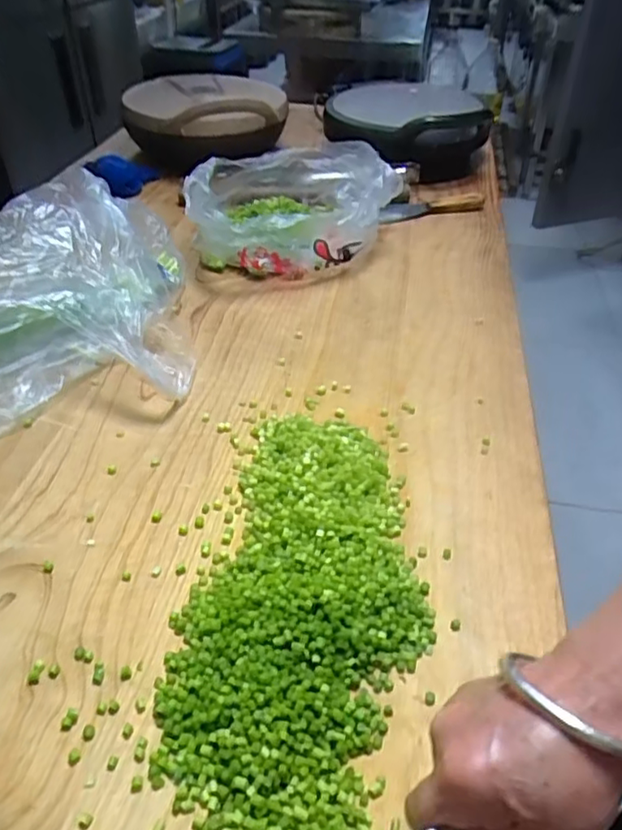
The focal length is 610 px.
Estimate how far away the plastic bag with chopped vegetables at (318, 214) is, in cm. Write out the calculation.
Edge pixels: (185, 213), (404, 185)
Physical size ≈ 31.3 cm
Size in the image = √((404 − 185)² + (213 − 185)²) = 221 px
Depth = focal length × physical size ÷ size in the image = 610 × 31.3 ÷ 221 = 86.4 cm
